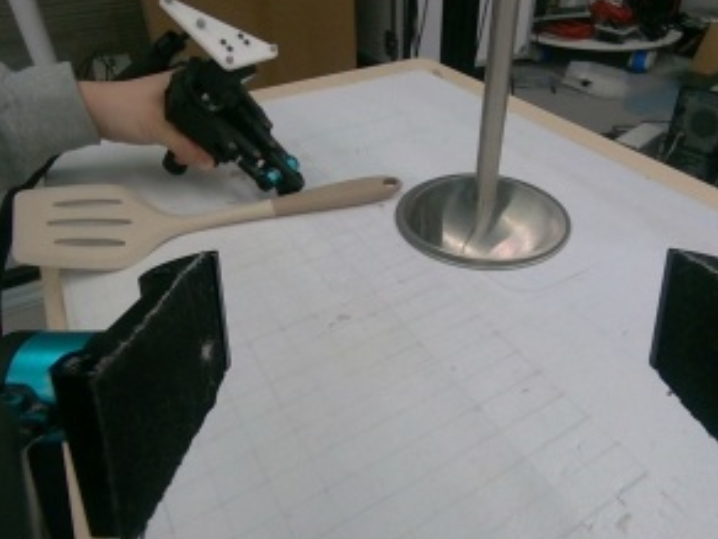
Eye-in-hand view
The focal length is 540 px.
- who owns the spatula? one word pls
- Unknown
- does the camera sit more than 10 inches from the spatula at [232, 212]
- Yes
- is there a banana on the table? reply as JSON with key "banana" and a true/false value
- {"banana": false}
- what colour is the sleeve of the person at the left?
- Grey
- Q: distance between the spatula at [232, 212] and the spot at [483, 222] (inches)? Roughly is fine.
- Around 8 inches
